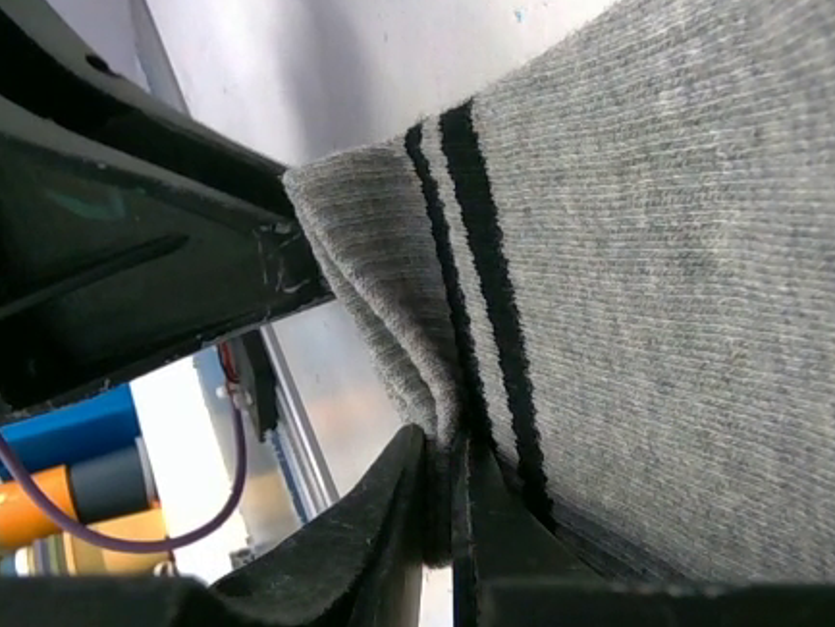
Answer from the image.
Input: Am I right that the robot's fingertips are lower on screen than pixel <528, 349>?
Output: yes
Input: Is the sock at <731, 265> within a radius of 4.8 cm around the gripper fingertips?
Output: no
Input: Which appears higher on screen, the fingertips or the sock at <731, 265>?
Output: the sock at <731, 265>
